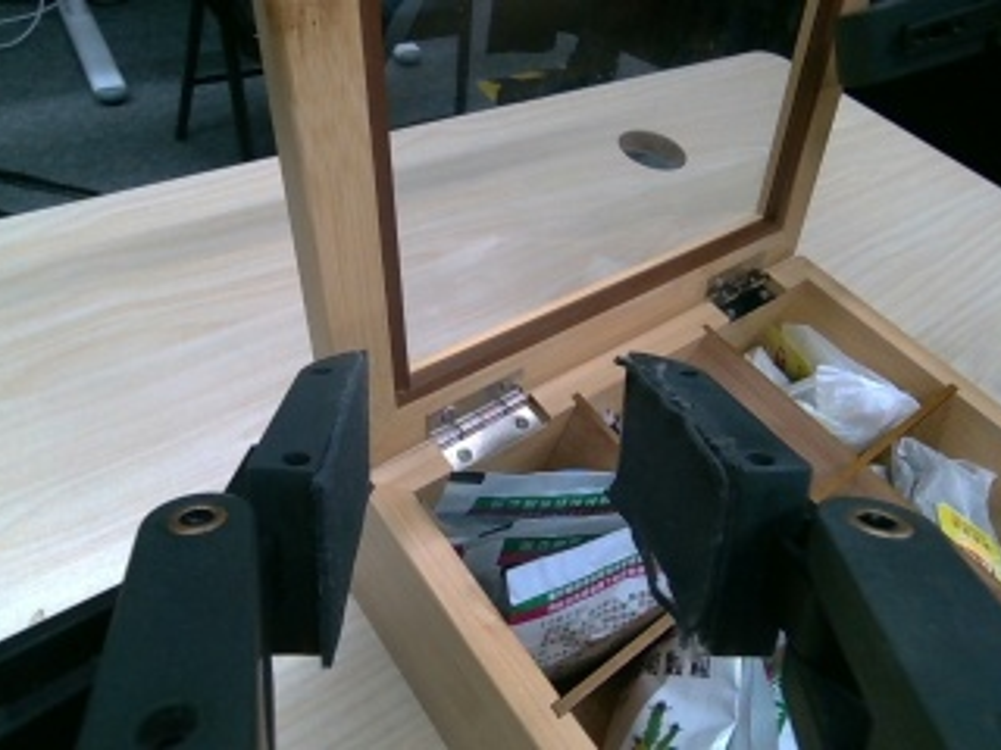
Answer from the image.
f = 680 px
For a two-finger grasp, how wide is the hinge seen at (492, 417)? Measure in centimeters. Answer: About 1.8 centimeters.
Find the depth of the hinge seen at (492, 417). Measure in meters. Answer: About 0.216 meters.
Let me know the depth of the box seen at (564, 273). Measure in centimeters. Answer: About 23.0 centimeters.
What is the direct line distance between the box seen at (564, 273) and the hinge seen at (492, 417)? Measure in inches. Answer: About 2.2 inches.
